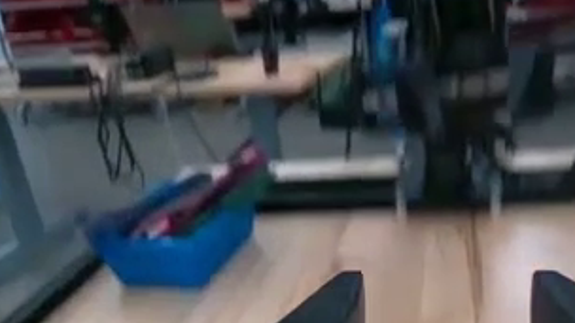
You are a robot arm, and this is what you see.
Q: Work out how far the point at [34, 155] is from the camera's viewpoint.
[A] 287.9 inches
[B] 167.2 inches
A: B
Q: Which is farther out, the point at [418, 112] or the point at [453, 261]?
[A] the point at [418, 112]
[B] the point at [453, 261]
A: B
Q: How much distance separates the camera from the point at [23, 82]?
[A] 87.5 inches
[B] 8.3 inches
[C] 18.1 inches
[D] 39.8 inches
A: A
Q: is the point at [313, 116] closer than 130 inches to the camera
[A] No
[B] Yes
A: B
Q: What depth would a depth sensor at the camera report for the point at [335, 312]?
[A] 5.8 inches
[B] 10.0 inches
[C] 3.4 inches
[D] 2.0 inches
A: C
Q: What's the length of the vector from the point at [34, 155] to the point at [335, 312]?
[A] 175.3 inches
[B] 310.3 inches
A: A
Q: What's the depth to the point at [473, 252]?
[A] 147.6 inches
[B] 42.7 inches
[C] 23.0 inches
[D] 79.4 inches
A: C
